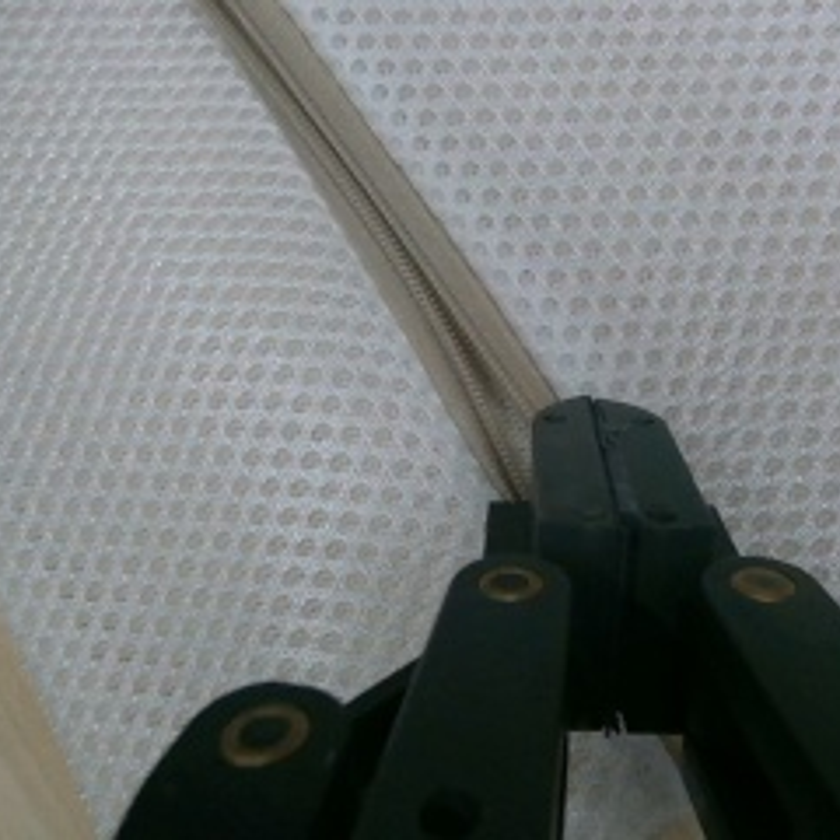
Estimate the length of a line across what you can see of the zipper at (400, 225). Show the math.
Real size ≈ 1.3 cm
Edges: (360, 250), (428, 209)
Size in the image = sqrt((428 - 360)^2 + (250 - 209)^2) = 79 px
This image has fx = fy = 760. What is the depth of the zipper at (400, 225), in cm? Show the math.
Depth = focal length * real size / size in the image = 760 * 1.3 / 79 = 12.5 cm
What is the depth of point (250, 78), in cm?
12.9
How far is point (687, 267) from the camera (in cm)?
11.6
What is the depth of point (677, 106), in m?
0.119
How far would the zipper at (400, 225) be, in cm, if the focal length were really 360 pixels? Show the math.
Depth = focal length * real size / size in the image = 360 * 1.3 / 79 = 5.9 cm
